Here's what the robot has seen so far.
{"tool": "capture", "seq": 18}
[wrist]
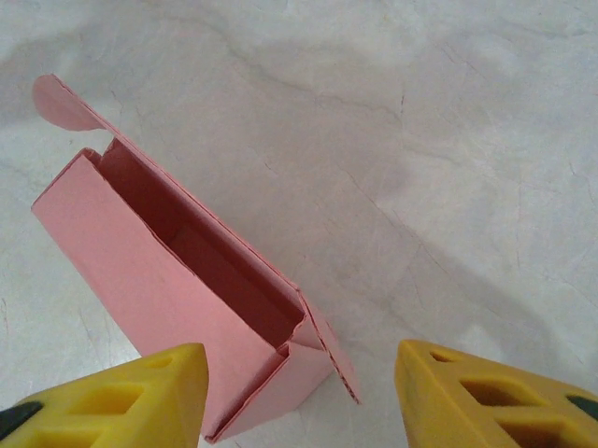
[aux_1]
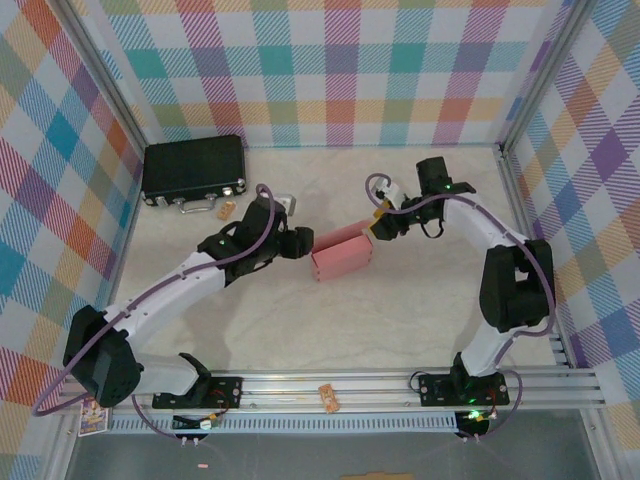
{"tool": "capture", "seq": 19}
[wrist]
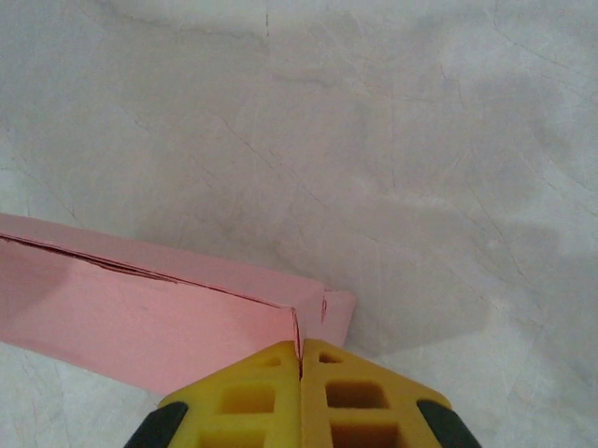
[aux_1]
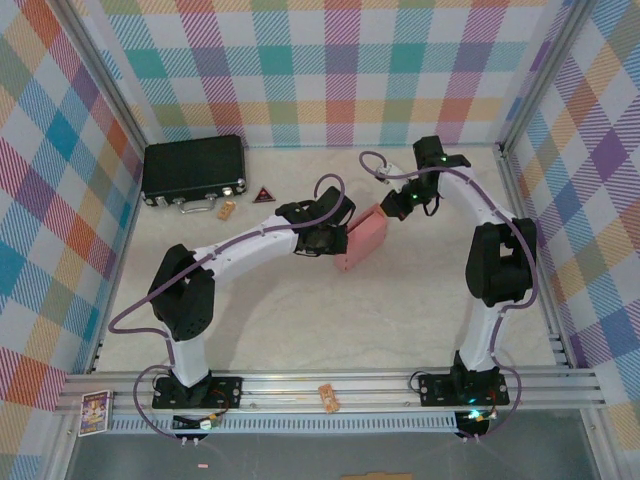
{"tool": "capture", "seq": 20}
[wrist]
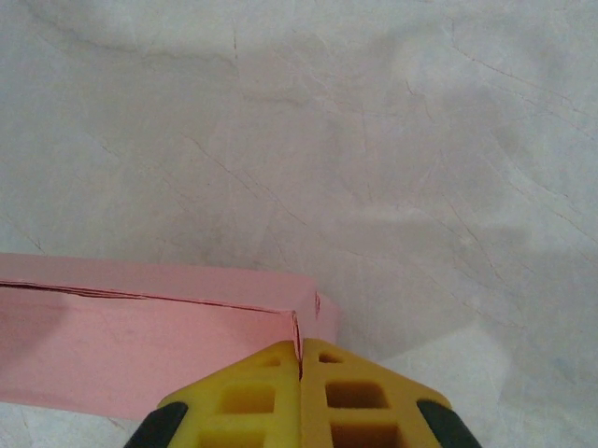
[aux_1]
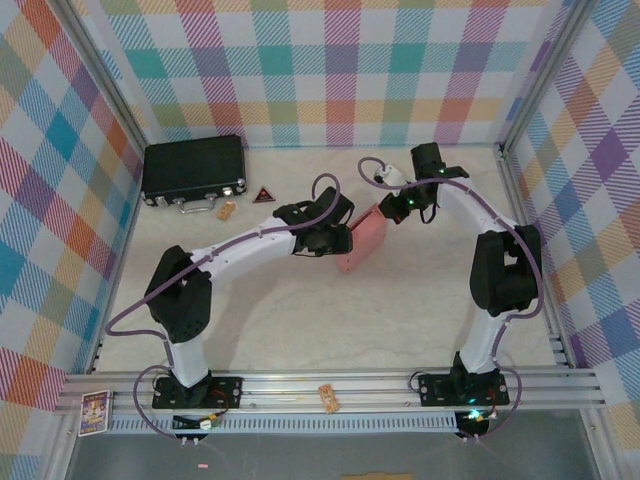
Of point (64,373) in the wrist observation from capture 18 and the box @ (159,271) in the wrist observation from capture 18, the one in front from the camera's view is the box @ (159,271) in the wrist observation from capture 18.
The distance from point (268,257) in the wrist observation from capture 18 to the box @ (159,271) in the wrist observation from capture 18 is 11.4 cm.
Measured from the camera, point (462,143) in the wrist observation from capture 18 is 25.7 cm away.
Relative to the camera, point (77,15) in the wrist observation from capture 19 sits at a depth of 28.9 cm.
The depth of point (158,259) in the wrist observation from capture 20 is 23.2 cm.
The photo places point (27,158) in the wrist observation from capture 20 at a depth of 26.3 cm.
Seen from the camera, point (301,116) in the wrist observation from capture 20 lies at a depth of 23.4 cm.
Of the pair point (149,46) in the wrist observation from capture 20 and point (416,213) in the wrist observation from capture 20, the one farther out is point (149,46) in the wrist observation from capture 20.
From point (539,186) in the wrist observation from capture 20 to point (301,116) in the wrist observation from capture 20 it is 14.4 cm.
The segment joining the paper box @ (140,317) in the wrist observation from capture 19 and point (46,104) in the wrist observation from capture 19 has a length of 25.2 cm.
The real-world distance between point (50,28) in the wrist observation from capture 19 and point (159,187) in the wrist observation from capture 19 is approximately 17.4 cm.
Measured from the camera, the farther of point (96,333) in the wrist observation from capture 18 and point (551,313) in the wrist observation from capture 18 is point (96,333) in the wrist observation from capture 18.
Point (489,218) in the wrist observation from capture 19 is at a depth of 20.0 cm.
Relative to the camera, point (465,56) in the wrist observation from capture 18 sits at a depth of 28.4 cm.
